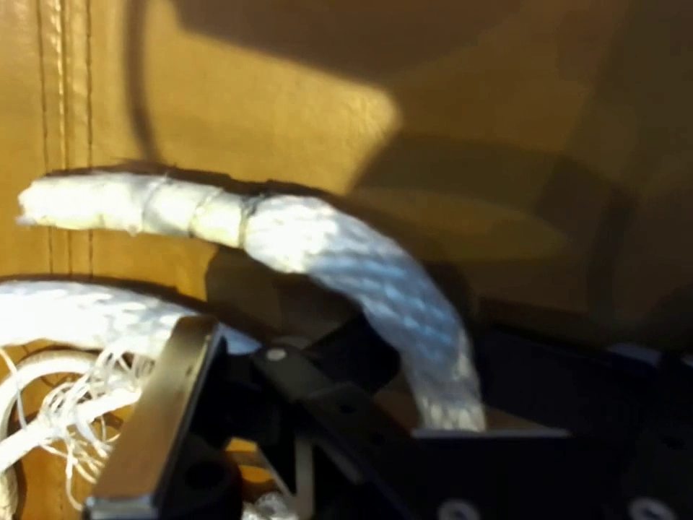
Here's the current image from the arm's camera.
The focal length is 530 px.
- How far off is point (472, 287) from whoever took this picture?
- About 14.2cm.
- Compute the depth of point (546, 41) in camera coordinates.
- 11.7cm, roughly.
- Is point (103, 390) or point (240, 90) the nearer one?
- Point (240, 90) is nearer the lens.
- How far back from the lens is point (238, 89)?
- It's roughly 12.5cm from the lens.
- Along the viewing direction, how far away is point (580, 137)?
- Somewhere near 12.5cm.
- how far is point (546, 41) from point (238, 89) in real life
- Straight line: 7.0cm.
